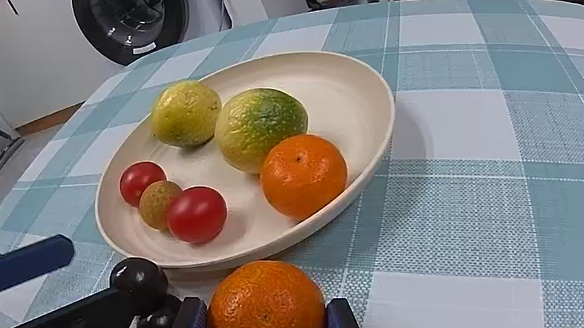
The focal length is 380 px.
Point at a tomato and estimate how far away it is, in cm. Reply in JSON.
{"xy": [198, 214], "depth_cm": 18.7}
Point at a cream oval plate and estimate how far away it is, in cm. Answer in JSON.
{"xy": [346, 99], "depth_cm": 23.6}
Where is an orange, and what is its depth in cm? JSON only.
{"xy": [265, 316], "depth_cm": 11.1}
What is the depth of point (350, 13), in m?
0.363
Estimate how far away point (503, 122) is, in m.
0.187
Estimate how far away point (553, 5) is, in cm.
26.1
